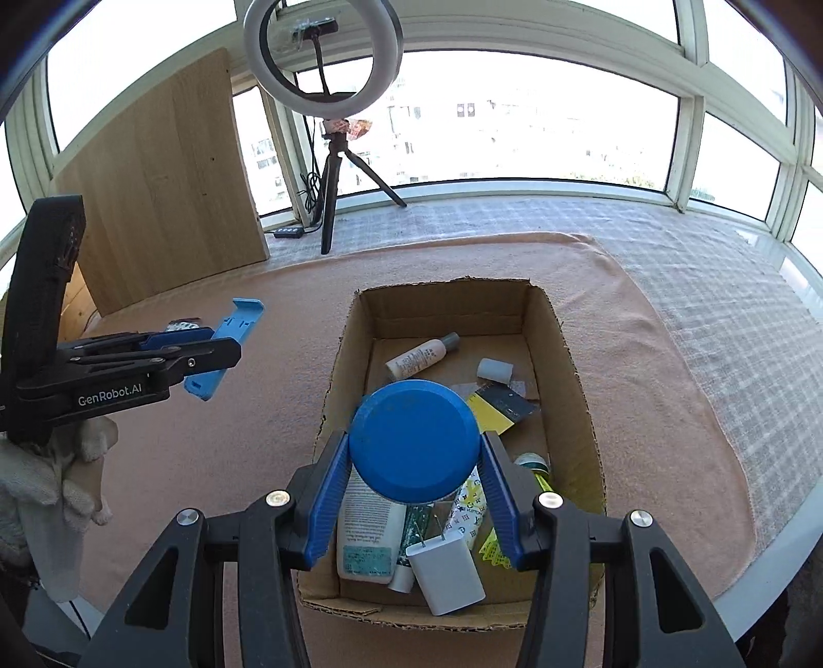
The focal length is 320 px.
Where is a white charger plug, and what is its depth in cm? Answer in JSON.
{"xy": [447, 575], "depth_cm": 15.1}
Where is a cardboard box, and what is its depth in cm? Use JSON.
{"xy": [575, 390], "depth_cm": 19.5}
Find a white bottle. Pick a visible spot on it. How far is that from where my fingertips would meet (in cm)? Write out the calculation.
Where the fingertips would meet: at (415, 444), depth ≈ 12.9 cm
White bottle: at (422, 355), depth ≈ 27.7 cm
Ahead = object depth − fingertip depth = 27.7 − 12.9 = 14.8 cm
Right of the fingertips ≈ 0.7 cm
Down from the fingertips ≈ -3.8 cm
Straight-line distance = √(ahead² + right² + down²) = √(14.8² + 0.7² + (-3.8)²) = 15.3 cm
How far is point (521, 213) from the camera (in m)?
0.505
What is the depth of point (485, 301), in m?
0.288
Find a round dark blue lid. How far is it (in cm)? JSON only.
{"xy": [412, 440], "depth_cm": 10.8}
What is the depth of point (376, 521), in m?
0.181
